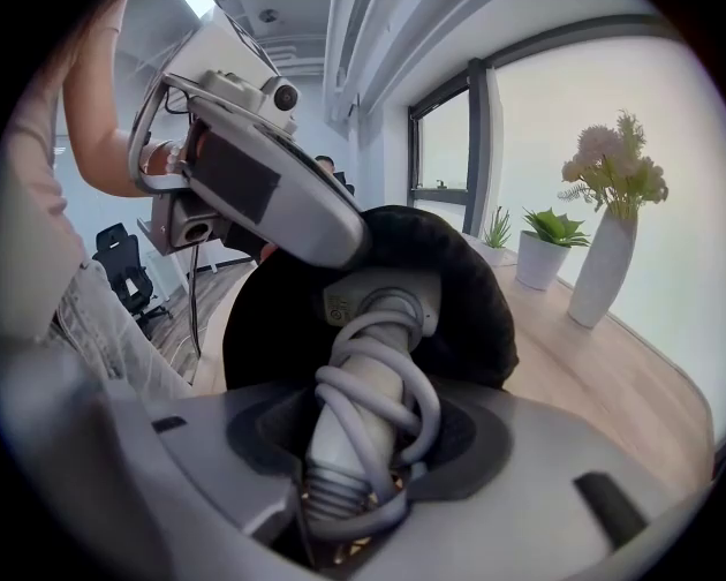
Find the depth of point 383,148.
A) 741 millimetres
B) 1422 millimetres
Answer:
B
What's the distance from my viewpoint to point 500,273?
A) 174 millimetres
B) 604 millimetres
C) 324 millimetres
D) 93 millimetres
Answer:
C
Along the viewing direction, how far away is point 345,160?
A) 1055 millimetres
B) 1500 millimetres
C) 3030 millimetres
D) 2132 millimetres
Answer:
D
What's the depth to point 222,264?
A) 841 millimetres
B) 4301 millimetres
C) 2496 millimetres
D) 1449 millimetres
Answer:
C
